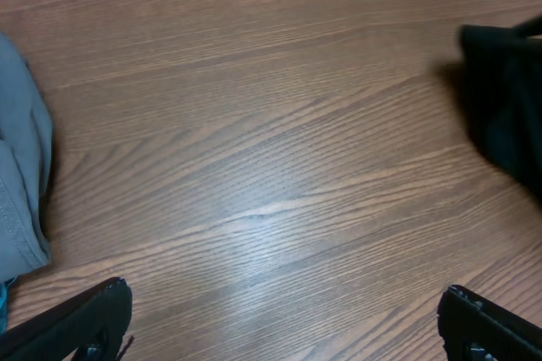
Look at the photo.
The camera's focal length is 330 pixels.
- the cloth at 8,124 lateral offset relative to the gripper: Left 25.3 centimetres
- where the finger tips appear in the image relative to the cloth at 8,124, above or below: Below
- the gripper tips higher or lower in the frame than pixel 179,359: Higher
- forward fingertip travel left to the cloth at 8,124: 21.5 centimetres
